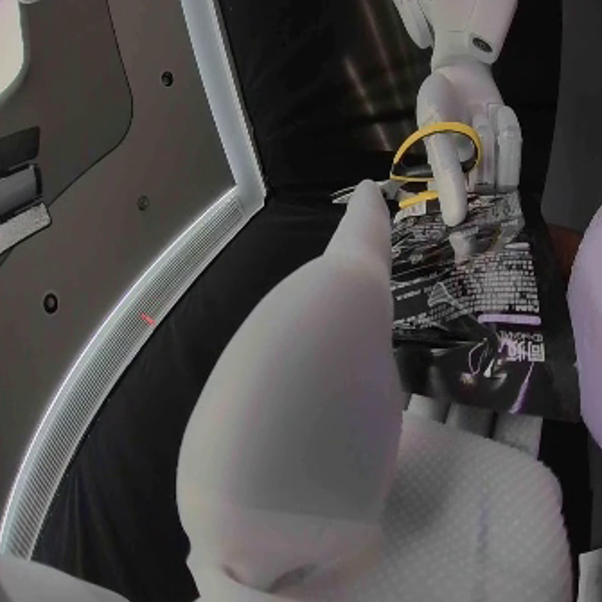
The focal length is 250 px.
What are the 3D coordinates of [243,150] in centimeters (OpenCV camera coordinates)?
(-41.4, -80.4, 152.0)

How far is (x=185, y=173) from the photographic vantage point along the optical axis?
1.306 meters

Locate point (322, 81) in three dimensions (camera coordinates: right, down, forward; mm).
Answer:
(77, -943, 1104)

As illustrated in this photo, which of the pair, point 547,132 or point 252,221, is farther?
point 252,221

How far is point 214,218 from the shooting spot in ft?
4.963

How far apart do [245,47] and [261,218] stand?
90.4cm

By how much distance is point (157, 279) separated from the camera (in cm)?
129.3

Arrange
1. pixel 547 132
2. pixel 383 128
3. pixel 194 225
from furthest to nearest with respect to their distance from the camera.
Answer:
pixel 194 225 → pixel 383 128 → pixel 547 132

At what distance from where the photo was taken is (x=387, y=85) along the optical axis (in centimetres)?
96.1

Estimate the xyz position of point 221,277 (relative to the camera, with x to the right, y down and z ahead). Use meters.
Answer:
(-0.461, -0.106, 1.388)

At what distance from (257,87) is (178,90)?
1.559ft

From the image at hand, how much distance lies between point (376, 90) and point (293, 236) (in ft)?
2.557

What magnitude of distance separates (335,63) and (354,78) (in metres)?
0.122

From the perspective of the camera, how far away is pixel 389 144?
1148 millimetres

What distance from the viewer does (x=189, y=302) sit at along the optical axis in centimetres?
135.1

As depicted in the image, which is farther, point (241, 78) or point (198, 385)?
point (241, 78)

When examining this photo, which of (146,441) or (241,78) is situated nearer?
(146,441)

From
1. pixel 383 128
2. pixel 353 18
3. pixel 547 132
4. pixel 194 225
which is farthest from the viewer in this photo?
pixel 194 225

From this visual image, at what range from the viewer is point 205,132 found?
51.90 inches

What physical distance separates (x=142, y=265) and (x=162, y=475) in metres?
0.877

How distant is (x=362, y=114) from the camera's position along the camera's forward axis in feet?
3.663

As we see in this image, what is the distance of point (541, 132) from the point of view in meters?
0.607

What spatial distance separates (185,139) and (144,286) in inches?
27.58
